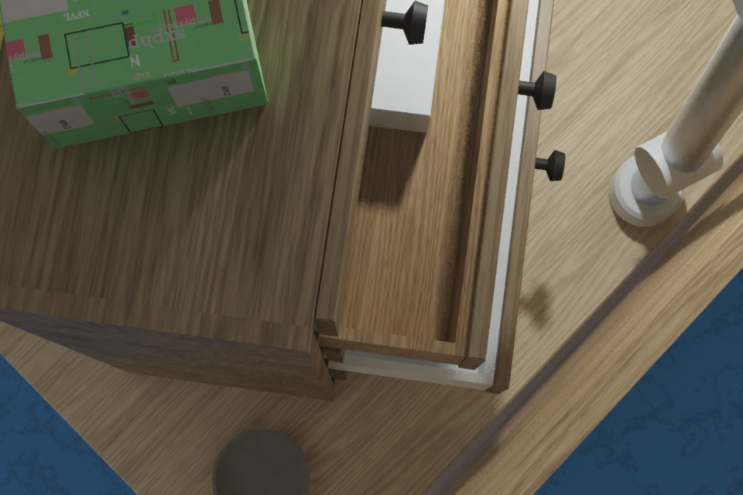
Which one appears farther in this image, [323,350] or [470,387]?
[470,387]

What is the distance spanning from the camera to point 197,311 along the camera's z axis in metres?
0.63

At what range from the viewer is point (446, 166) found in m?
0.83

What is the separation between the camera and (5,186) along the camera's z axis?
2.106ft

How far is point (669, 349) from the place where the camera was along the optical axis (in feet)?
6.29

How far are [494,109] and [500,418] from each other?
0.56 meters

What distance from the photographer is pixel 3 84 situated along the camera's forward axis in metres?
0.65

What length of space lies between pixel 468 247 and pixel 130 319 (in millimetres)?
241

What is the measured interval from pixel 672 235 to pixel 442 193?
1.804ft

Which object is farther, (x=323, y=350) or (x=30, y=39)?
(x=323, y=350)

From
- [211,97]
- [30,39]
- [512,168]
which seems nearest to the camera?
[30,39]

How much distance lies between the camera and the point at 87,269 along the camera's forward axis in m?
0.63

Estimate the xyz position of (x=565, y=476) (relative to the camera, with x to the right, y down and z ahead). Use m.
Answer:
(0.319, 0.378, 1.877)

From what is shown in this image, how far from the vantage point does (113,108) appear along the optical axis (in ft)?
1.98

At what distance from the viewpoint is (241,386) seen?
1.06m

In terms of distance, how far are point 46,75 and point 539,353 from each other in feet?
2.12

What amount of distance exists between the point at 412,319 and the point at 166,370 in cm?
27.5

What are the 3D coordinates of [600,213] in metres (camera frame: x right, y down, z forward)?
(0.226, -0.033, 1.126)

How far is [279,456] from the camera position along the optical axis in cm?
107.6

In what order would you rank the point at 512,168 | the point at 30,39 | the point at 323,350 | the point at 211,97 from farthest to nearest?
the point at 512,168 → the point at 323,350 → the point at 211,97 → the point at 30,39

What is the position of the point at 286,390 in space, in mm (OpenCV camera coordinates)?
(-75, 127, 1016)

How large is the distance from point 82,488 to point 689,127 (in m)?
1.31
